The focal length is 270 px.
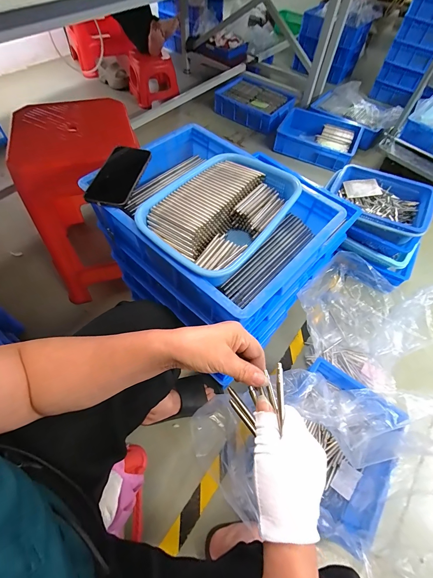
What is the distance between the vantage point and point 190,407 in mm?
692

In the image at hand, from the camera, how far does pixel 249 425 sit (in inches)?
11.91

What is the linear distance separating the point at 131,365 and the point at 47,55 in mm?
2205

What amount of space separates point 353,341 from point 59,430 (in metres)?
0.823

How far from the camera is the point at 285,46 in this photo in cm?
198.9

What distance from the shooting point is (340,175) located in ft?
3.026

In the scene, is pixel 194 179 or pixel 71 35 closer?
pixel 194 179

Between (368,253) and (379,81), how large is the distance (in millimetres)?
1633

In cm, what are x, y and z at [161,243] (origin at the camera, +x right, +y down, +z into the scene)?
(-8.4, -6.9, 40.8)

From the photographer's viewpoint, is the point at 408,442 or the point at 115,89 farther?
the point at 115,89

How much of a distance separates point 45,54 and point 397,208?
2131mm

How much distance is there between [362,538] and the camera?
53.1 cm

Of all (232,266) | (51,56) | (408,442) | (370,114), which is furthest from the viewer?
(51,56)

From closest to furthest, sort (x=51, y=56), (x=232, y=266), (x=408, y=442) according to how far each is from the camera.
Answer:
(x=232, y=266) → (x=408, y=442) → (x=51, y=56)

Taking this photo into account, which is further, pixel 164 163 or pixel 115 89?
pixel 115 89

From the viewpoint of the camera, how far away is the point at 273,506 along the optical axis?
0.235m

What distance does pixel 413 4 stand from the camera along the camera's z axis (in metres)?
1.467

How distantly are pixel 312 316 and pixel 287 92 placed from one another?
1.432 meters

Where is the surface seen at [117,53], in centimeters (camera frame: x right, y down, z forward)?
(-62.9, -148.6, 168.6)

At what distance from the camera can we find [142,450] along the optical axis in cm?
69.3

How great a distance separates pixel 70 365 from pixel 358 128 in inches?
68.13

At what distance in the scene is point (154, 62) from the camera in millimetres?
1458

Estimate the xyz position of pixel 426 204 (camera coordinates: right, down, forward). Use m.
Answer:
(0.683, -0.274, 0.866)
